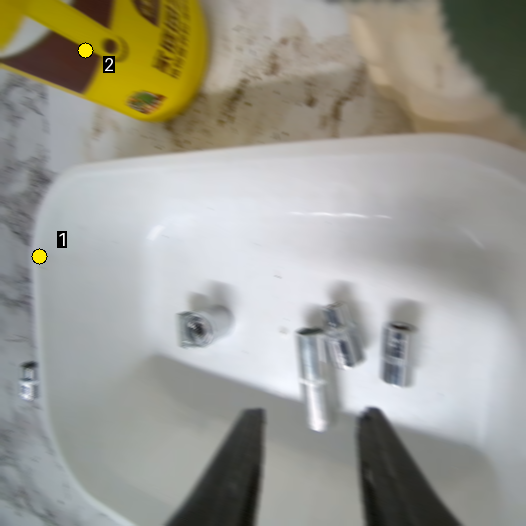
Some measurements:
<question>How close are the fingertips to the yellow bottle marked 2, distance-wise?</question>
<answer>15.4 centimeters</answer>
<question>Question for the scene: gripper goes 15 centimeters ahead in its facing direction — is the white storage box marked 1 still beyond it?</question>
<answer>No</answer>
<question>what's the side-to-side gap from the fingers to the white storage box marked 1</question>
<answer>Left by 14.1 centimeters</answer>
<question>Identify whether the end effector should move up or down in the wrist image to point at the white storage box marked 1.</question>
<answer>Up</answer>
